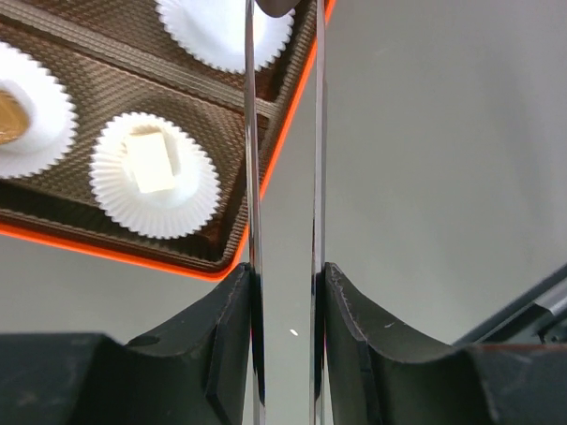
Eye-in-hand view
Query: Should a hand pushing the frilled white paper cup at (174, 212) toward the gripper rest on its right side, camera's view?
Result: no
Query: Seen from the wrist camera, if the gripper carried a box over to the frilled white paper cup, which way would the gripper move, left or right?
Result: left
